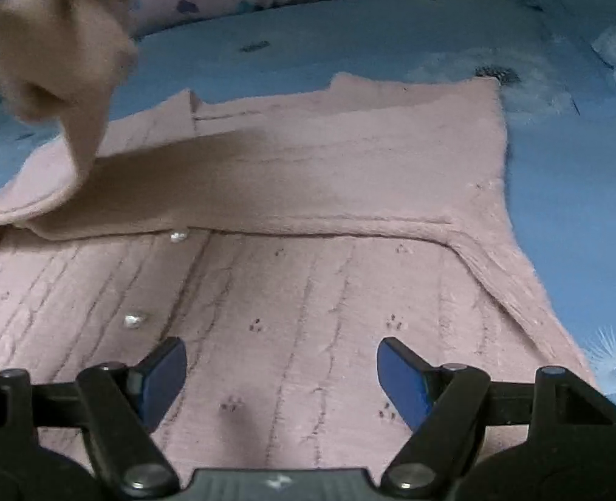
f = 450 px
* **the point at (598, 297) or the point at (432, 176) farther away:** point at (432, 176)
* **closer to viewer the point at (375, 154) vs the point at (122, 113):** point at (375, 154)
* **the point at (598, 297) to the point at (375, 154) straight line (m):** 0.18
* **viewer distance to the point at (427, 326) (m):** 0.20
